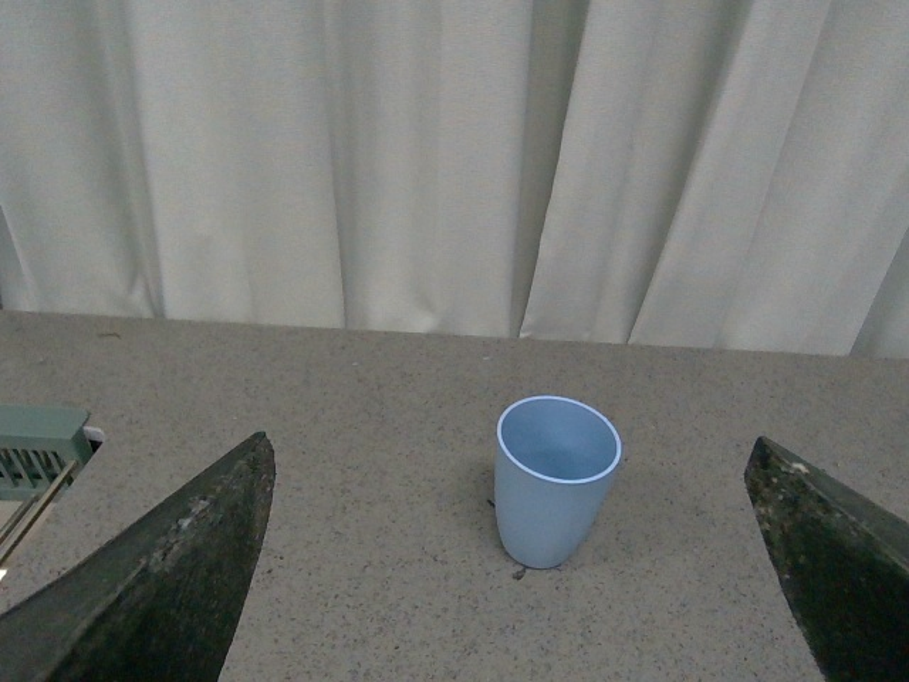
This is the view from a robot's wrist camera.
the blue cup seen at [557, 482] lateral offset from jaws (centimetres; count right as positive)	+4.9
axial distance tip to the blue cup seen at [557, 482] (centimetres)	16.3
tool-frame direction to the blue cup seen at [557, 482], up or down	down
